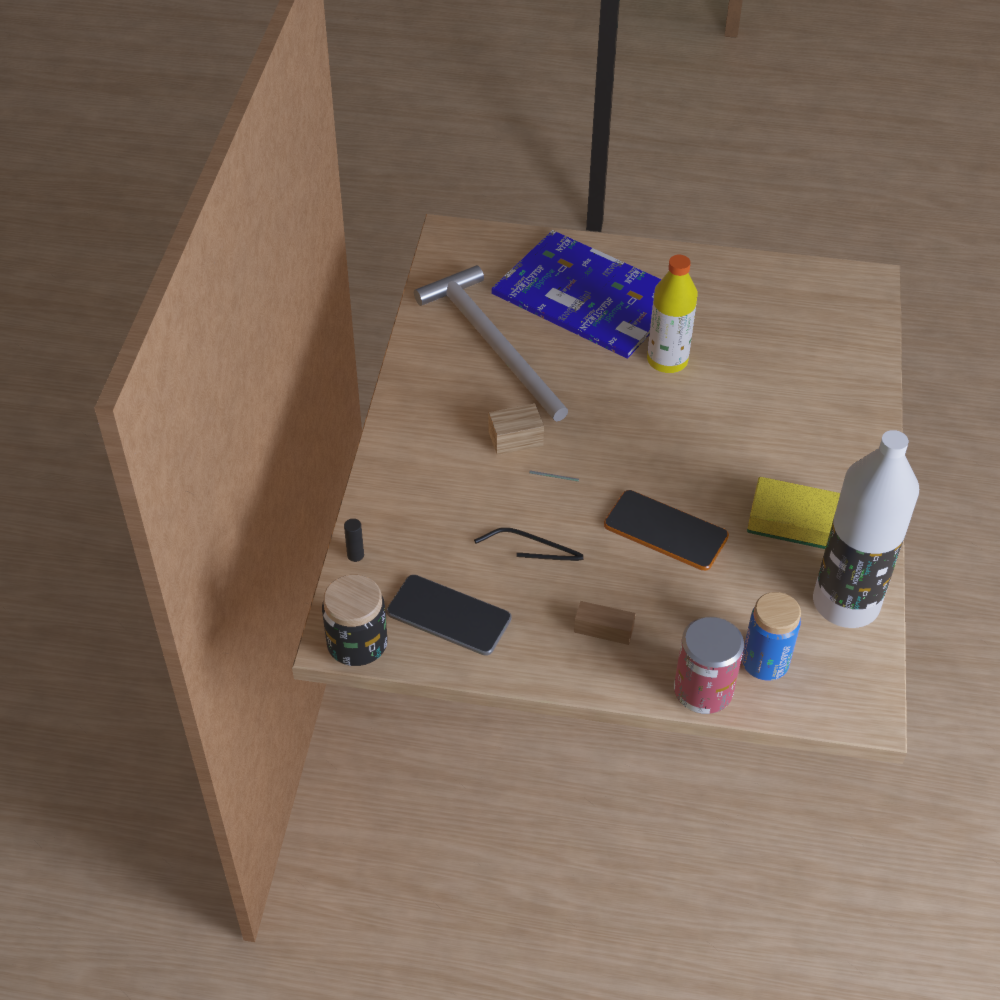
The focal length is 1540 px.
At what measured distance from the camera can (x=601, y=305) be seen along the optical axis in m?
2.36

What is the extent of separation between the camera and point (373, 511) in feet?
6.91

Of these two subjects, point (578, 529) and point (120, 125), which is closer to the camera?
point (578, 529)

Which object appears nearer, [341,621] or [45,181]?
[341,621]

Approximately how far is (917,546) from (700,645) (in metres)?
1.46

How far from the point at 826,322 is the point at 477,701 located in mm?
854

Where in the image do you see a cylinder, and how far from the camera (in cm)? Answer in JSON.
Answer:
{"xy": [354, 540], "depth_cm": 201.5}

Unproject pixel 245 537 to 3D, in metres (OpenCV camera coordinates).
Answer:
(-0.363, 0.054, 2.200)

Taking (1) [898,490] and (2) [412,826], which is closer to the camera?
(1) [898,490]

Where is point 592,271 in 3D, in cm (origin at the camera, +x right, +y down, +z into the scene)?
(14.5, -35.7, 241.0)

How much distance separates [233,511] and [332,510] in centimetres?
66.6

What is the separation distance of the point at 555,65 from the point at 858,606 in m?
2.66

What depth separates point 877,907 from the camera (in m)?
2.64

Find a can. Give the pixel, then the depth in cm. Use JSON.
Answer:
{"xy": [708, 664], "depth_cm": 181.9}

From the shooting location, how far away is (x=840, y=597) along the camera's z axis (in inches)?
76.71

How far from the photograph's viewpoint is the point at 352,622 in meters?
1.87

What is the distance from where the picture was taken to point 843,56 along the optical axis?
4.28 m

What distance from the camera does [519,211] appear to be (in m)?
3.83

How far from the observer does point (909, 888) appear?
2666 mm
